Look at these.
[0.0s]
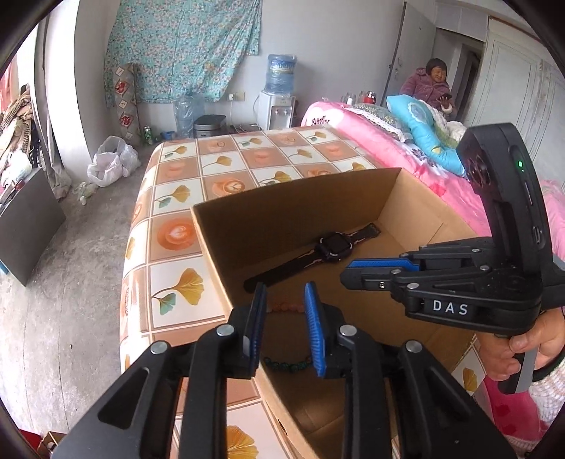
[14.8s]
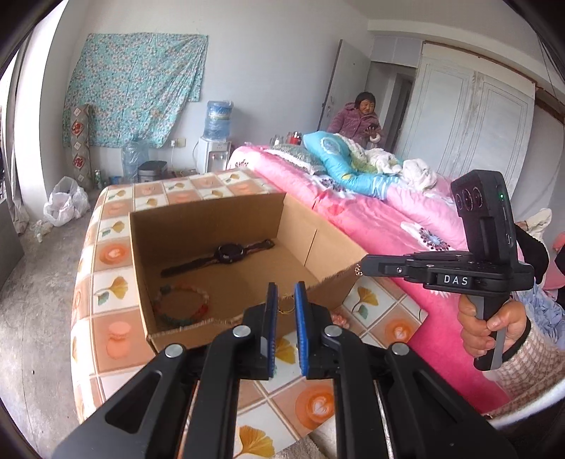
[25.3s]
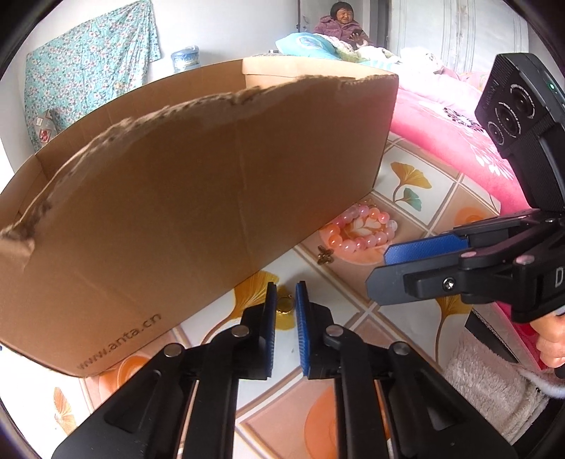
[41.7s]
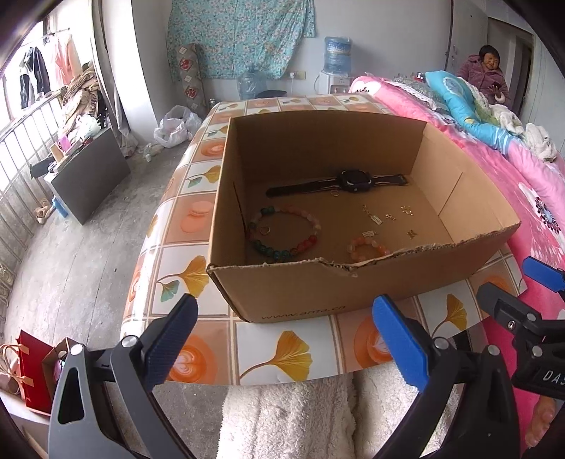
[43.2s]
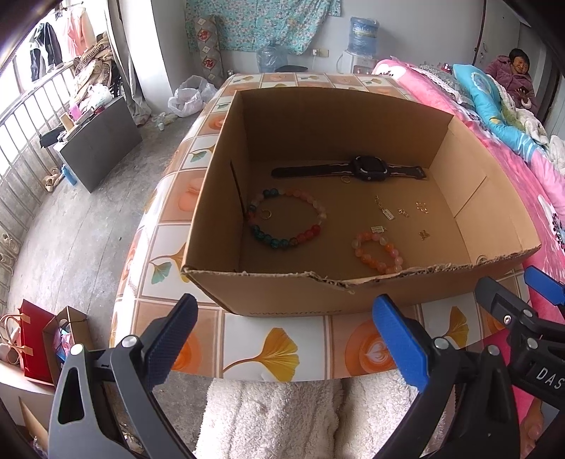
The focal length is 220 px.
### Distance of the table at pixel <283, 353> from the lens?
About 0.172 m.

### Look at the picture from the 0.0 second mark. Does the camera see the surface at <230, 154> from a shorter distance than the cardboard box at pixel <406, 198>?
No.

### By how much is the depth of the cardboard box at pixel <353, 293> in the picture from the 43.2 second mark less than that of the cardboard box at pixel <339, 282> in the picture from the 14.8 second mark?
0.170 m.

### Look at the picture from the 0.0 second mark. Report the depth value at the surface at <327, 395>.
About 0.174 m.

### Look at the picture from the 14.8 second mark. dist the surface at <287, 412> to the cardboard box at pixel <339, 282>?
About 0.185 m.

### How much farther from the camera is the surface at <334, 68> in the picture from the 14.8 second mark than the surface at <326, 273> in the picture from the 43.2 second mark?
1.847 m.

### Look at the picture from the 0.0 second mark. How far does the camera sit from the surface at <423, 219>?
About 0.286 m.

